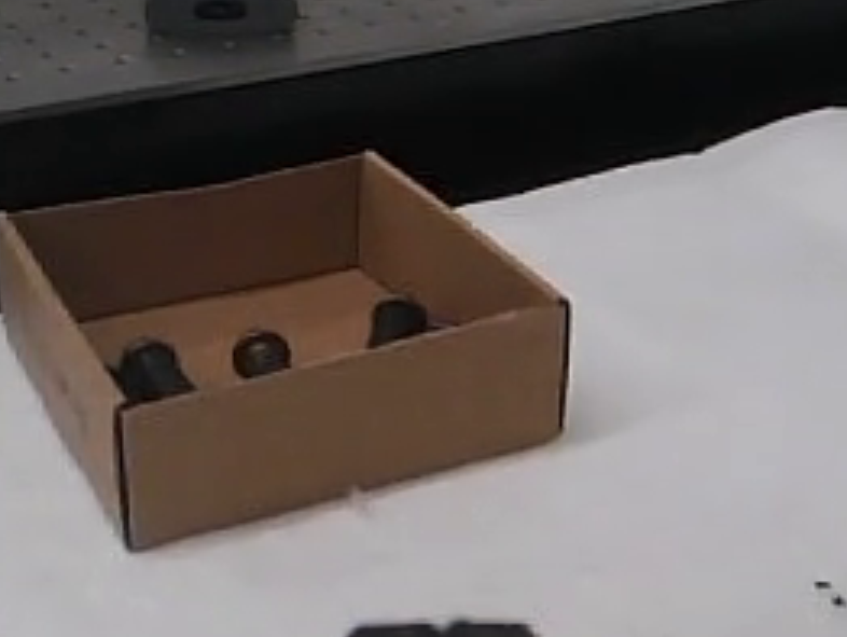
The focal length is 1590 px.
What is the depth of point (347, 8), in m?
0.79
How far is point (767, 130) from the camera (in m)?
0.78
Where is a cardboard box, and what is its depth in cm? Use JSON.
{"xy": [295, 253], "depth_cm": 61.8}
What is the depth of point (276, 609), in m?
0.44
